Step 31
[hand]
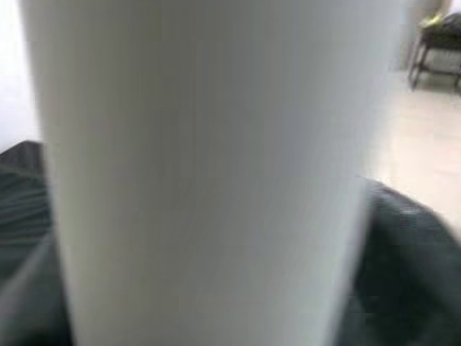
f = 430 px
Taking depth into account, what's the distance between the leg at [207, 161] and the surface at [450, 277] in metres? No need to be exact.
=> 0.04 m
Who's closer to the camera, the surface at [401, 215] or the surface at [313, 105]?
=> the surface at [313, 105]
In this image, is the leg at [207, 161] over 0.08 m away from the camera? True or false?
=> false
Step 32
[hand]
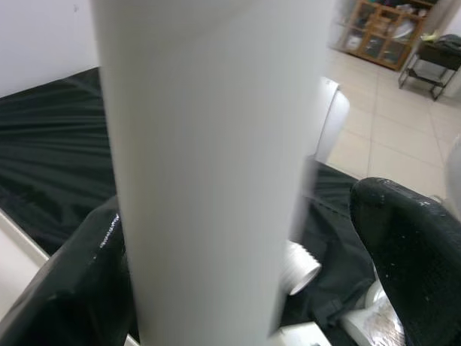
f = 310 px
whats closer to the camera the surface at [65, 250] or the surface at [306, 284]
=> the surface at [65, 250]
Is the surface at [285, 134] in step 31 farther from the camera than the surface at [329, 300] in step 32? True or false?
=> false
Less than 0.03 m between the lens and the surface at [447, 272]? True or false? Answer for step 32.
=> false
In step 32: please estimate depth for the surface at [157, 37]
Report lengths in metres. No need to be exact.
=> 0.05 m
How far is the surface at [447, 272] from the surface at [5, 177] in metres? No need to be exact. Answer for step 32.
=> 0.49 m
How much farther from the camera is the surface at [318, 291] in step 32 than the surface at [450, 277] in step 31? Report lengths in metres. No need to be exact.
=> 0.29 m
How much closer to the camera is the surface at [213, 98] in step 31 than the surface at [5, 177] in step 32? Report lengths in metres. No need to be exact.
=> 0.36 m
